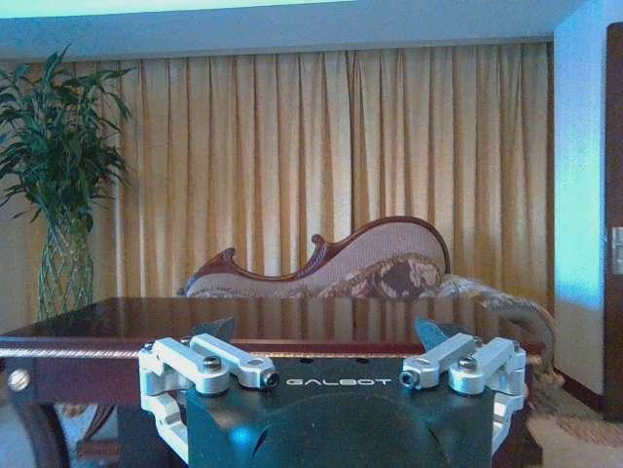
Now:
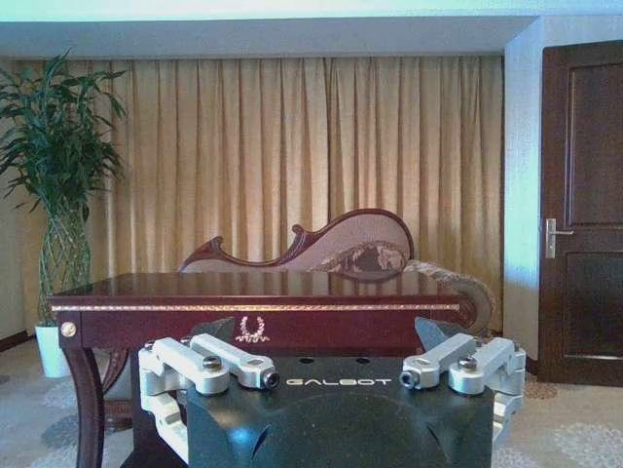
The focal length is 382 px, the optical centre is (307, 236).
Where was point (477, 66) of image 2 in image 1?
[519, 55]
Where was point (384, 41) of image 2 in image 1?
[414, 29]
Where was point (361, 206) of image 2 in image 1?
[388, 213]
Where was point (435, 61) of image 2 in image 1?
[470, 51]
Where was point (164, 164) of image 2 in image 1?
[174, 169]
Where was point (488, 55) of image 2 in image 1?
[532, 41]
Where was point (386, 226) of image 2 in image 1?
[418, 236]
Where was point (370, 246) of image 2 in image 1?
[400, 259]
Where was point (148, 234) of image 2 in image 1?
[158, 244]
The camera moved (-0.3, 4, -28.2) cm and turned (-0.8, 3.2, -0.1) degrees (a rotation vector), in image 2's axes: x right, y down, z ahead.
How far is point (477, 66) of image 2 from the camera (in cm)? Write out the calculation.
Match in image 1: (519, 55)
Lens distortion: small
Without the rotation = (519, 55) rotated by (0.8, -3.2, 0.1) degrees = (493, 54)
Shift in x = 493 - 477 = 16 px
Pixels from centre = 493 - 307 = 186 px
Depth = (focal length * move right - pixels from centre * move ahead) / shift = (382 * (-0.3) - 186 * (-28.2)) / 16 = (-114.6 - (-5245.2)) / 16 = 5130.6 / 16 = 320.7 cm
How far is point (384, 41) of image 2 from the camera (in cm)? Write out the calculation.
Match in image 1: (414, 29)
Lens distortion: small
Without the rotation = (414, 29) rotated by (0.8, -3.2, 0.1) degrees = (392, 25)
Shift in y = 25 - 41 = -16 px
Pixels from centre = 25 - 236 = -211 px
Depth = (focal length * move down - pixels from centre * move ahead) / shift = (382 * 4 - (-211) * (-28.2)) / (-16) = (1528 - 5950.2) / (-16) = -4422.2 / (-16) = 276.4 cm
